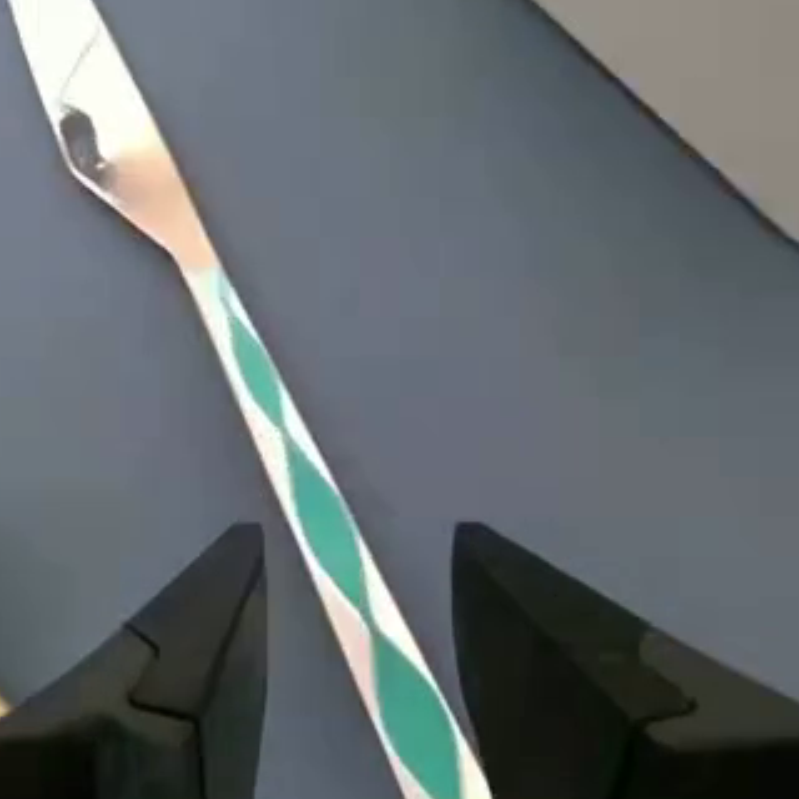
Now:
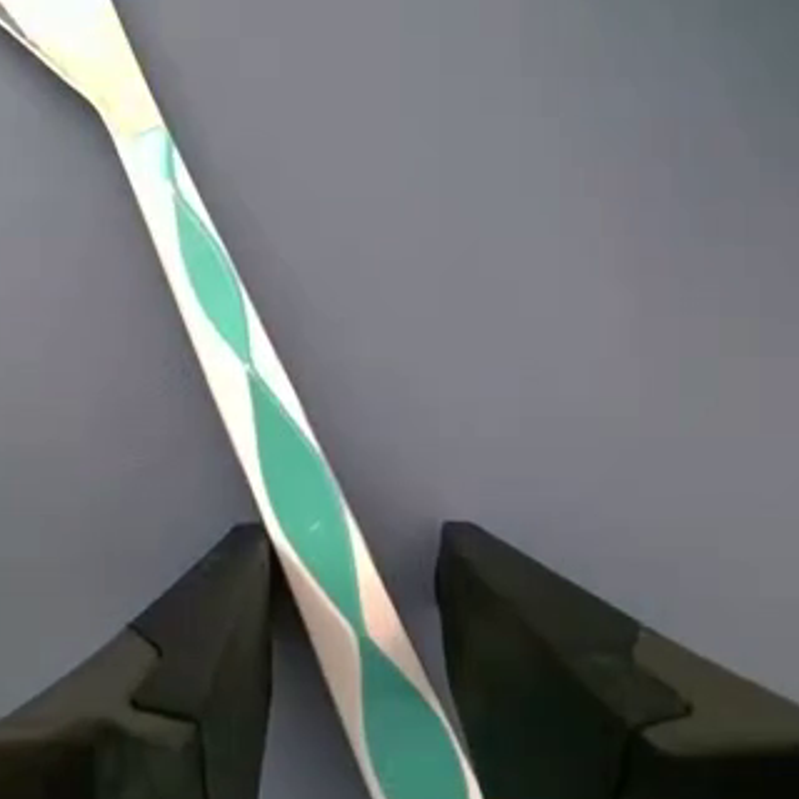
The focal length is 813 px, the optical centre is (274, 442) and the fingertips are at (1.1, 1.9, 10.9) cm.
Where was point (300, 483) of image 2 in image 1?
[322, 512]
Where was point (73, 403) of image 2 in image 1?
[155, 463]
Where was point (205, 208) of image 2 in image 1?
[246, 320]
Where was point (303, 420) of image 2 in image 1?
[324, 468]
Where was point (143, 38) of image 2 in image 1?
[203, 205]
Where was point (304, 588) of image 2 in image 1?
[328, 599]
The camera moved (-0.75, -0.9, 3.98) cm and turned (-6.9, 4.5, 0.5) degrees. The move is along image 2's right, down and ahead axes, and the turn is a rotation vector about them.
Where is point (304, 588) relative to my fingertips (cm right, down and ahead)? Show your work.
Match in image 1: (328, 599)
Lens distortion: small
With the camera's turn undone = (328, 599) rotated by (6.9, -4.5, -0.5) degrees = (265, 499)
Disparity in y = 499 - 588 = -89 px
Pixels from centre = 499 - 442 = 57 px
Depth = (focal length * move down - pixels from centre * move ahead) / disparity = (813 * (-0.9) - 57 * 3.98) / (-89) = (-731.7 - 226.86) / (-89) = -958.56 / (-89) = 10.8 cm
Right of the camera = (x - centre x) * depth / focal length = (304 - 274) * 10.8 / 813 = 0.4 cm
Down from the camera = (y - centre y) * depth / focal length = (588 - 442) * 10.8 / 813 = 1.9 cm
Offset = (right, down, depth) - fingertips = (0.4, 1.9, 10.8) - (1.1, 1.9, 10.9) = (-0.7, 0.0, -0.1) cm
Between the fingers? yes
